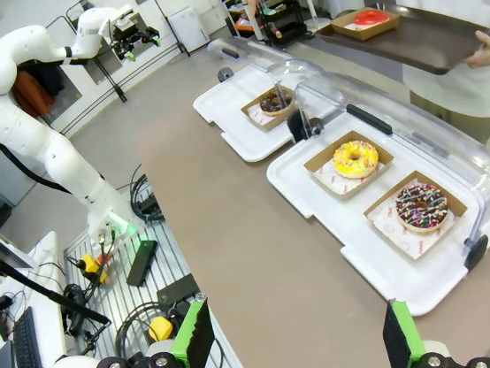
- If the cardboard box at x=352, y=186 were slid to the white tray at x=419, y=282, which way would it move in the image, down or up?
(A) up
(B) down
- B
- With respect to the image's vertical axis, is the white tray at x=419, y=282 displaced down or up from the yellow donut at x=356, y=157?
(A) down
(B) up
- A
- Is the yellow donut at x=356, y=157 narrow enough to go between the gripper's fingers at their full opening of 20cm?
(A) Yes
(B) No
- A
